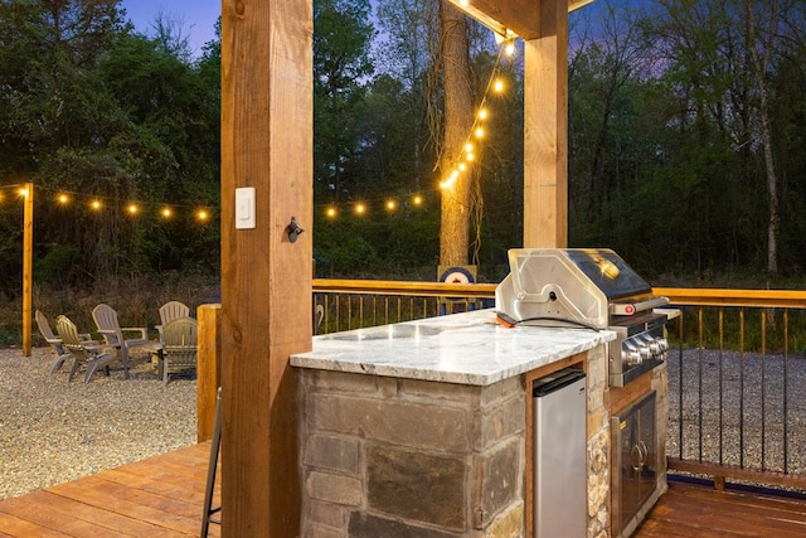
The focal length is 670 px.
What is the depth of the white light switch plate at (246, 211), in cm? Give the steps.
Opposite edges: (245, 187), (245, 229)
Actual size ≈ 12.3 cm
Size in pixels = 229 − 187 = 42 px
Distance = focal length × actual size ÷ size in pixels = 670 × 12.3 ÷ 42 = 196.2 cm
